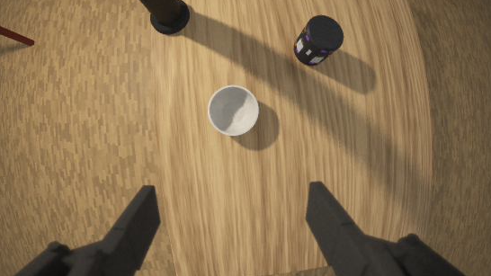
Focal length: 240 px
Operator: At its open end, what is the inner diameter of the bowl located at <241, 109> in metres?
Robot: 0.089
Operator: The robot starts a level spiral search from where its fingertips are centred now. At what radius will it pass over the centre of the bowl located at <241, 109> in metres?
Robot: 0.078
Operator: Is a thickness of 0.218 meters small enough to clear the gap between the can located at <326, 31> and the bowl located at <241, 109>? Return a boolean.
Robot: False
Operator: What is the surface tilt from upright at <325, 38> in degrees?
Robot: 90
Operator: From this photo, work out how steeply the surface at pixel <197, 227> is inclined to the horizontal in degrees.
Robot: 0
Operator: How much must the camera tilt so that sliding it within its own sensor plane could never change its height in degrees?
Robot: 3
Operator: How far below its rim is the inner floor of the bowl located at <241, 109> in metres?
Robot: 0.046
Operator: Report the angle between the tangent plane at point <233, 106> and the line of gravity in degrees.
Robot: 89
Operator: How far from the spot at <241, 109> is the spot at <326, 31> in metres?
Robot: 0.230
